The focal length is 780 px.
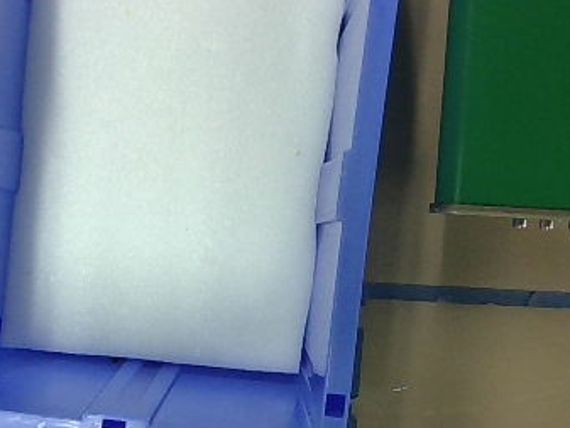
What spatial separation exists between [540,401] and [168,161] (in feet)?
0.85

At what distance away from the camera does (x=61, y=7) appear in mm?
431

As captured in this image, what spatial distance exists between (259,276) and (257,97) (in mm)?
98

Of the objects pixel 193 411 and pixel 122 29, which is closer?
pixel 193 411

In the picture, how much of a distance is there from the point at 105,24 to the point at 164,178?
3.52 inches

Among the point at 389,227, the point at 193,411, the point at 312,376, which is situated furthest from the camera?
the point at 389,227

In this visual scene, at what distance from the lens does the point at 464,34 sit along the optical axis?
0.40m

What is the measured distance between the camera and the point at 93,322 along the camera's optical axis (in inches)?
16.79

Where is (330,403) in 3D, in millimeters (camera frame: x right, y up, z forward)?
(19, -81, 330)

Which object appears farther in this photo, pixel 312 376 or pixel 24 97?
pixel 24 97

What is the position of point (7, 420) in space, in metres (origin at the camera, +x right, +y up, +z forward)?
(-0.119, -0.089, 0.324)

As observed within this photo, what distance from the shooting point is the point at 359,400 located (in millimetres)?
466

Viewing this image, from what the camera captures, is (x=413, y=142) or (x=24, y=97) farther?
(x=413, y=142)

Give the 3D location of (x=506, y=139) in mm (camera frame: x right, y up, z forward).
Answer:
(108, 36, 398)

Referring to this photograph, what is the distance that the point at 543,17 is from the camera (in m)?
0.40

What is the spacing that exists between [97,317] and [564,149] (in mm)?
258

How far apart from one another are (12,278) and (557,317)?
316 millimetres

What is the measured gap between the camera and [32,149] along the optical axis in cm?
42.9

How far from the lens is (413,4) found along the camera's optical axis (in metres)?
0.47

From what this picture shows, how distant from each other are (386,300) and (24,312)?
209mm

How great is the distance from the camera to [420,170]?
0.47 metres

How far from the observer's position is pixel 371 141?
1.094 ft

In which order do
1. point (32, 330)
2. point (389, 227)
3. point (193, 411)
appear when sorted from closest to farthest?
point (193, 411)
point (32, 330)
point (389, 227)
